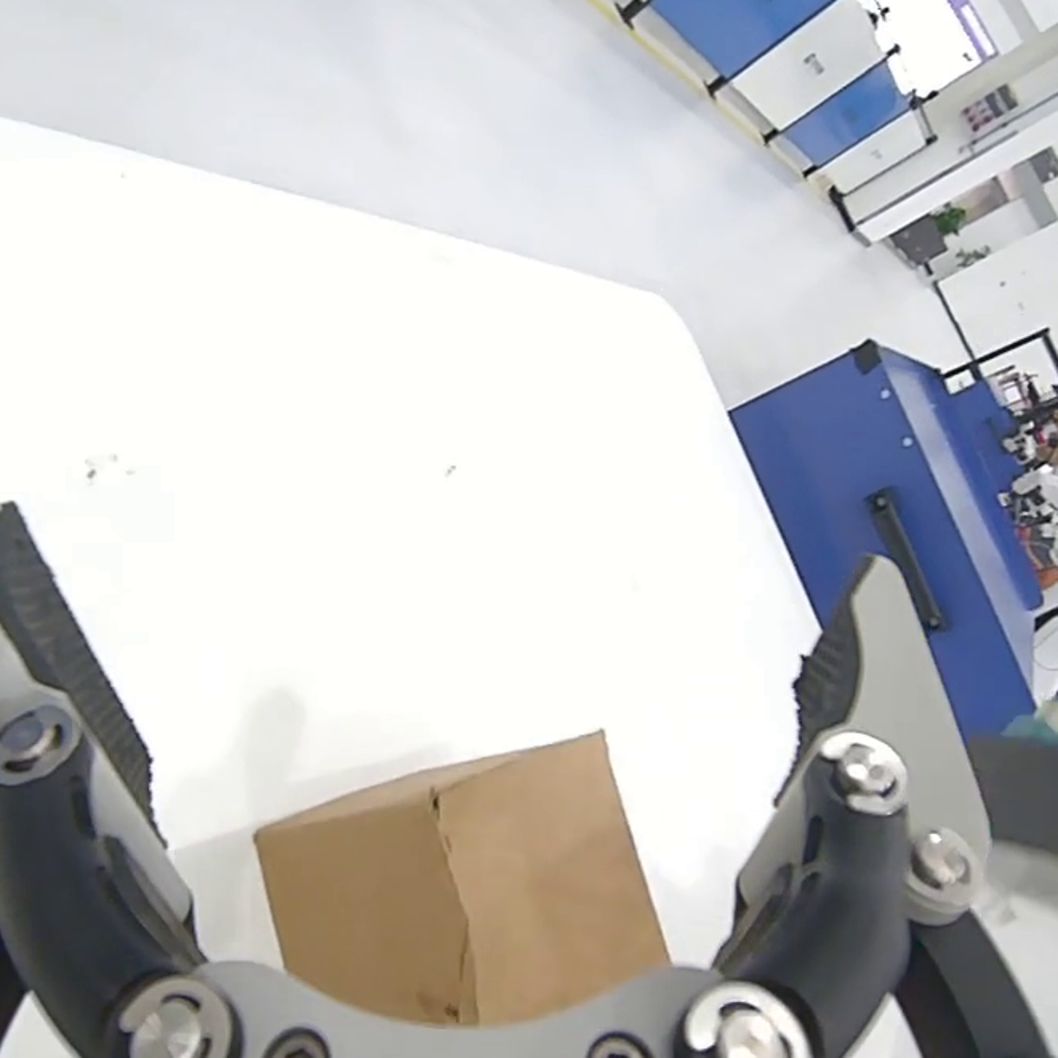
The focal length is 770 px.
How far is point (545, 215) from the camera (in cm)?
232.7
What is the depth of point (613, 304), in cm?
61.1
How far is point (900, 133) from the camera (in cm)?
541.5
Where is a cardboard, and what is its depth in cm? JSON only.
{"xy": [485, 889], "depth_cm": 19.2}
